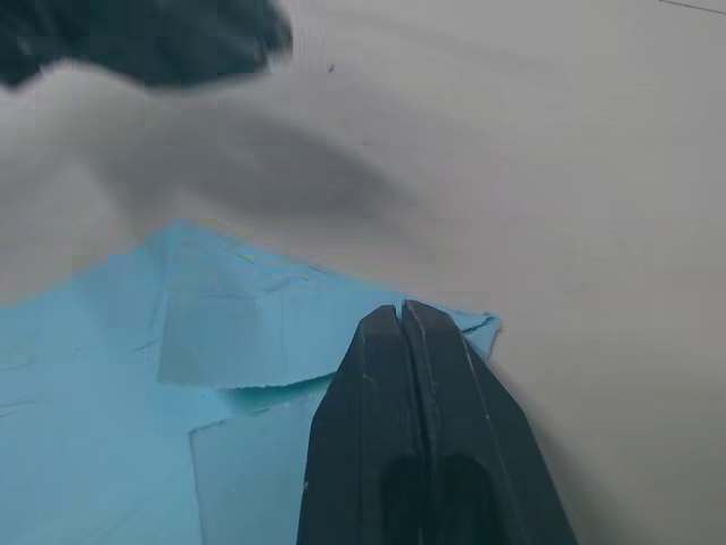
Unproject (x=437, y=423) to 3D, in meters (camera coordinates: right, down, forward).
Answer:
(0.010, 0.021, 0.061)

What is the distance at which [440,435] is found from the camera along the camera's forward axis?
6.0 centimetres

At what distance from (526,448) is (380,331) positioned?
29 mm

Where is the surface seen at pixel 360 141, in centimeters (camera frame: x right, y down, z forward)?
(-0.1, -4.7, 16.0)

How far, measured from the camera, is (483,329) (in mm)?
105

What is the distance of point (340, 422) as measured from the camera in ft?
0.20

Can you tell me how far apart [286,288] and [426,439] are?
0.07 metres

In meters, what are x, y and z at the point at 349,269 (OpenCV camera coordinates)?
(-0.004, -0.001, 0.122)

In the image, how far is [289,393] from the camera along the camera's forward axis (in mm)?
99

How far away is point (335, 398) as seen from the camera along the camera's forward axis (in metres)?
0.07

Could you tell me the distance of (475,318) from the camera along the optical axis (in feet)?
0.35

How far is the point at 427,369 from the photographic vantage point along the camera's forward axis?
68mm

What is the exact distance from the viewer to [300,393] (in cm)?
9.9

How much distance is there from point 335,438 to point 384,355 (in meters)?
0.02

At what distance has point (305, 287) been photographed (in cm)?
12.1

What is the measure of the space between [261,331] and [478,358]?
6.0 centimetres
